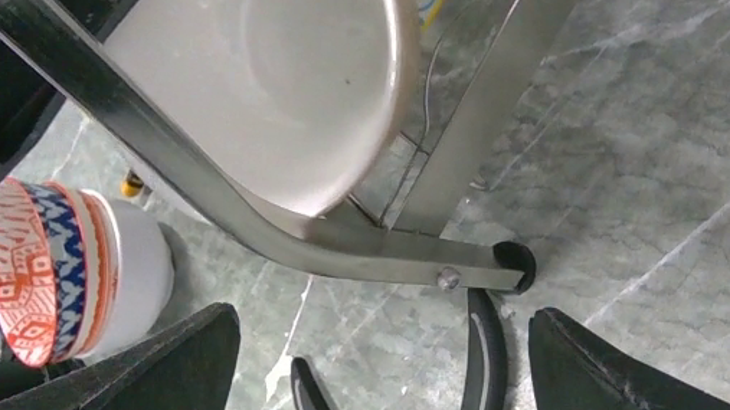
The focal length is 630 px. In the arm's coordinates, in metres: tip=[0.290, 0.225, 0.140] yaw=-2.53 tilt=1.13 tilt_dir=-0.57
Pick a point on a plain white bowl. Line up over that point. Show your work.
Plain white bowl: pixel (262, 43)
Going straight down, the gripper lands at: (599, 320)
Error right in the image ≈ -0.062 m
Error up in the image ≈ 0.090 m
Image right, in the arm's axes = (cos(yaw), sin(yaw)) = (cos(-2.53), sin(-2.53)) = (-0.819, -0.574)
Image up, in the arm's axes = (-sin(yaw), cos(yaw)) = (0.574, -0.819)
Move = error right * image right + error up * image up = -0.062 * (-0.819, -0.574) + 0.090 * (0.574, -0.819) = (0.102, -0.038) m
New position = tip + move = (0.290, 0.225) + (0.102, -0.038) = (0.392, 0.187) m
Length of the move = sqrt(0.102^2 + (-0.038)^2) = 0.109 m
Lined up before moving (within 0.02 m)? 0.109 >= 0.02, so no
